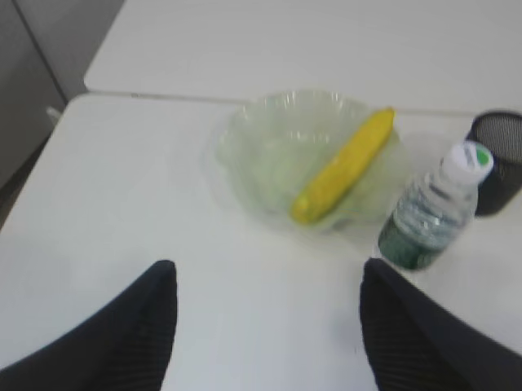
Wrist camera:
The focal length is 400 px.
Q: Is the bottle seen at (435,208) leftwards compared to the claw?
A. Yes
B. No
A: B
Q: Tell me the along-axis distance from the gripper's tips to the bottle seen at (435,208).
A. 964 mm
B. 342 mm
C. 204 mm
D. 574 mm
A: C
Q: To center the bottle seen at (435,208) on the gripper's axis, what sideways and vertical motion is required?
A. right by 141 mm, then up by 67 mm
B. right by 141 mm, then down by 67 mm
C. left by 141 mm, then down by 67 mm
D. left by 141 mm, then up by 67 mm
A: B
